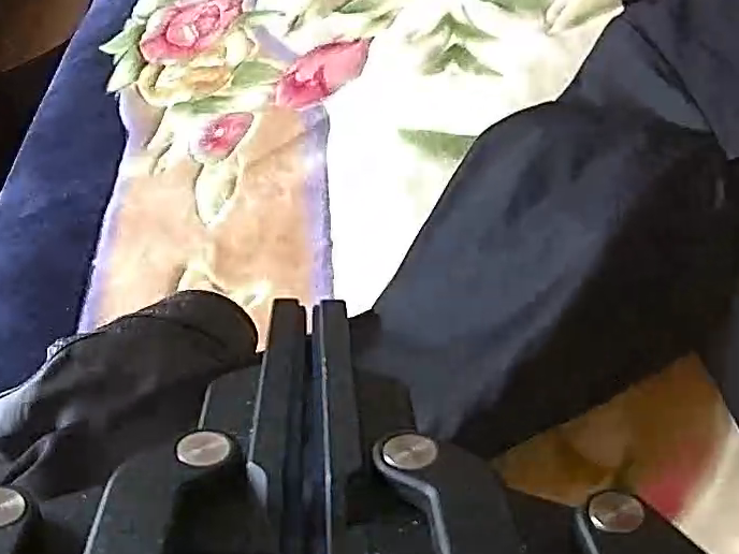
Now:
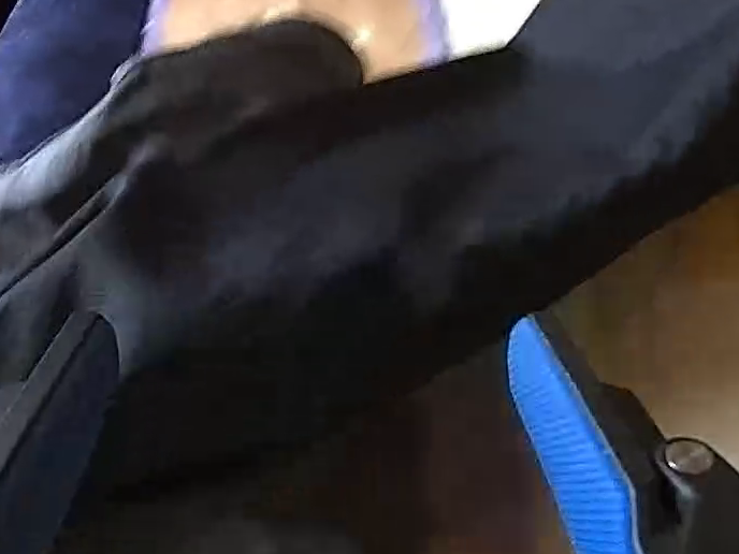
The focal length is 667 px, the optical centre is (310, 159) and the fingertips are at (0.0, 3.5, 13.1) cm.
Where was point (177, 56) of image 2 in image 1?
[98, 335]
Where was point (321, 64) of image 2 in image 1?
[211, 342]
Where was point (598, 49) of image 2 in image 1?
[433, 327]
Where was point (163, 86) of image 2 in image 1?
[83, 363]
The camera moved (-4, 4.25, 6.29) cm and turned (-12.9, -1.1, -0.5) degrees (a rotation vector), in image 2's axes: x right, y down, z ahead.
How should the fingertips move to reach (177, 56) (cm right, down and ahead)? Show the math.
In image 1: (98, 335)
Lens distortion: too large to triangulate
Depth by eye ≈ 18.6 cm
Right of the camera = (x - centre x) × depth / focal length = (177 - 310) × 18.6 / 667 = -3.7 cm
Down from the camera = (y - centre y) × depth / focal length = (56 - 159) × 18.6 / 667 = -2.9 cm
Offset = (right, down, depth) - fingertips = (-3.7, -2.9, 18.6) - (0.0, 3.5, 13.1) = (-3.7, -6.4, 5.5) cm
Would closing now pinch that exact spot? no
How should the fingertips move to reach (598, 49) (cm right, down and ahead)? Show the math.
In image 1: (433, 327)
Lens distortion: too large to triangulate
Depth by eye ≈ 17.8 cm
Right of the camera ≈ 8.3 cm
Down from the camera ≈ -3.2 cm
Offset = (right, down, depth) - fingertips = (8.3, -3.2, 17.8) - (0.0, 3.5, 13.1) = (8.3, -6.7, 4.7) cm
Would closing now pinch that exact spot? no
